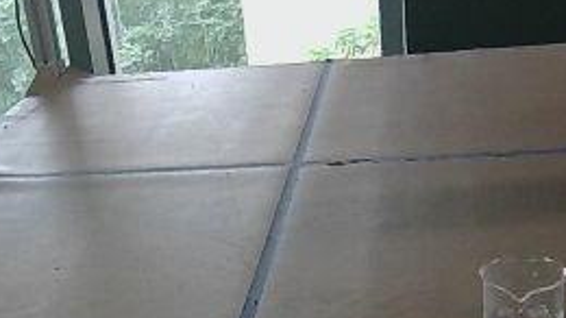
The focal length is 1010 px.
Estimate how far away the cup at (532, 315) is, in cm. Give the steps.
True size ≈ 4.5 cm
Endpoints: (484, 315), (564, 315)
Size in the image = 564 − 484 = 80 px
Depth = focal length × true size ÷ size in the image = 1010 × 4.5 ÷ 80 = 56.8 cm
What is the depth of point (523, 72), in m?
1.10
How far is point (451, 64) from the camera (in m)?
1.16
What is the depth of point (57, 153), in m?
1.02
